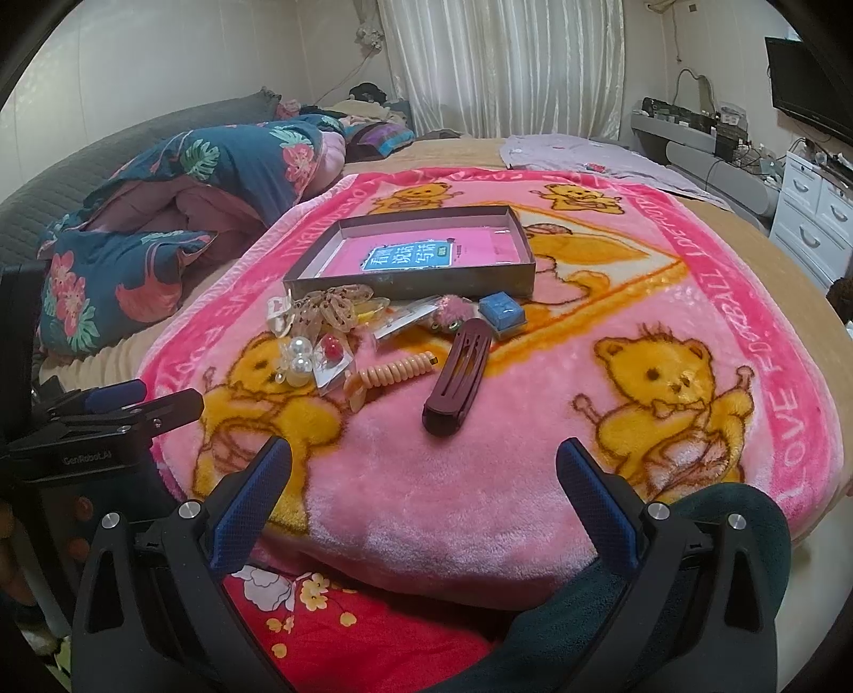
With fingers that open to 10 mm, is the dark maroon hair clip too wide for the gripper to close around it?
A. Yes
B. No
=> A. Yes
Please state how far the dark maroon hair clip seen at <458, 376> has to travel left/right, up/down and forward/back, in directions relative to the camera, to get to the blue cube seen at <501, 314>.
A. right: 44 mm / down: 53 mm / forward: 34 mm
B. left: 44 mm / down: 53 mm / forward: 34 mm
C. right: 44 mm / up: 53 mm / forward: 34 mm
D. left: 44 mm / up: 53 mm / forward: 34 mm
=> C. right: 44 mm / up: 53 mm / forward: 34 mm
